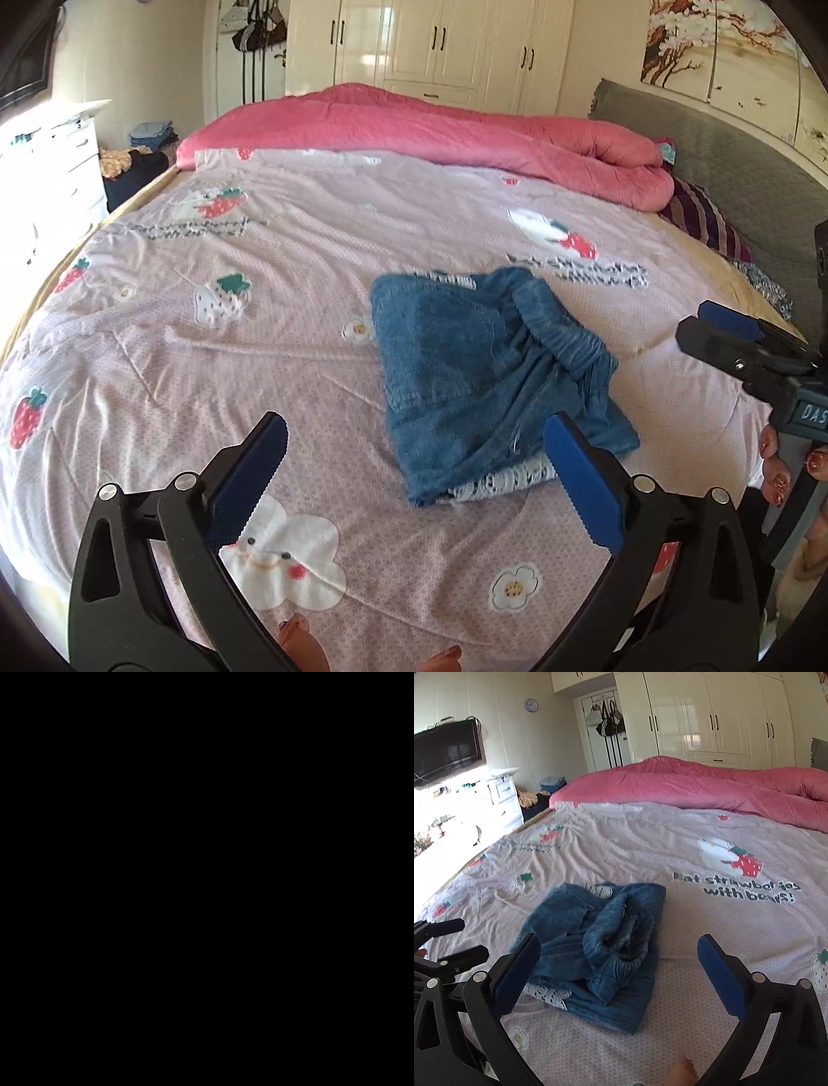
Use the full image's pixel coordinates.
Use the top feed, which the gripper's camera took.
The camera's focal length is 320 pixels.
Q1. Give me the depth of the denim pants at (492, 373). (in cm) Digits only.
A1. 19.2

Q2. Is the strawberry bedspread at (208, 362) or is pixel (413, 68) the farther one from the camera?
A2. pixel (413, 68)

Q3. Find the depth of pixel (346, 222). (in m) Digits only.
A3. 0.407

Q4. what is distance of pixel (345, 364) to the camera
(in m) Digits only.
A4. 0.244

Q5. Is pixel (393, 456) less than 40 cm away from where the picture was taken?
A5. yep

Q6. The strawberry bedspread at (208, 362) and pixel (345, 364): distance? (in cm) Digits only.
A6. 11.9

